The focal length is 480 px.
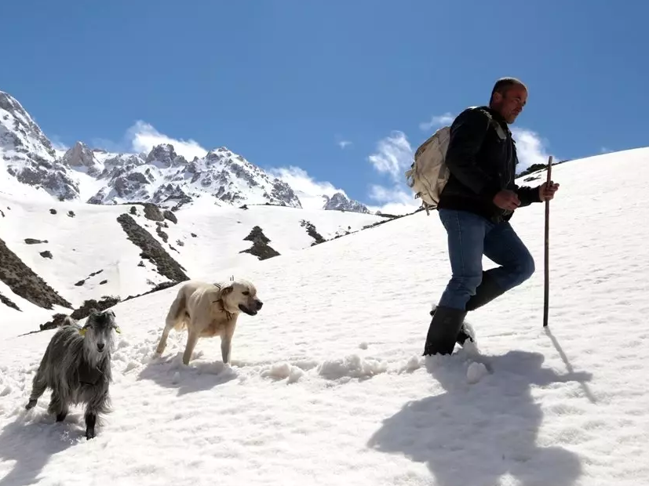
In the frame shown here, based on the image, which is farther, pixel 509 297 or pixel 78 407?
pixel 509 297

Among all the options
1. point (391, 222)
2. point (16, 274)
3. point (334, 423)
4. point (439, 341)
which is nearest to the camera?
point (334, 423)

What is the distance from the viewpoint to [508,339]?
7.03 m

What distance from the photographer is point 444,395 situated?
5363 millimetres

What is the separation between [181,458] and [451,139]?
180 inches

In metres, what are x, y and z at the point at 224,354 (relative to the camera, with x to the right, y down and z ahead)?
(-1.78, 1.99, 8.41)

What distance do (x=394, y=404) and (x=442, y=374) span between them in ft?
2.63

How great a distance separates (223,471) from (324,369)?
2434 millimetres

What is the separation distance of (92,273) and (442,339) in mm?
65577

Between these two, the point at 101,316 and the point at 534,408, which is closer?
the point at 534,408

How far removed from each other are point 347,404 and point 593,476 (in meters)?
2.63

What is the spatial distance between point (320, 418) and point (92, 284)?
204 feet

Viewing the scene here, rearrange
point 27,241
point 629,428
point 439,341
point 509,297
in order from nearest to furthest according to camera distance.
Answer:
point 629,428 < point 439,341 < point 509,297 < point 27,241

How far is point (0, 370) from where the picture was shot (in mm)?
12141

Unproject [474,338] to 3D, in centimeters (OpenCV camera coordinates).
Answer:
(195, 126, 656)

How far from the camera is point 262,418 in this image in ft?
18.8

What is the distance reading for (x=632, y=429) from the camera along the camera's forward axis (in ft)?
13.7

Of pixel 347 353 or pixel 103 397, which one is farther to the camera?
pixel 347 353

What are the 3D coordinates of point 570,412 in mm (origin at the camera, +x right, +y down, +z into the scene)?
(2220, 1551, 4625)

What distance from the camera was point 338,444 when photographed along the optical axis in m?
4.76

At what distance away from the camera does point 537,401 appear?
192 inches

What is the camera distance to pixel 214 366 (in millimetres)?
8225

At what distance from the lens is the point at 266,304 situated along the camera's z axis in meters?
15.2
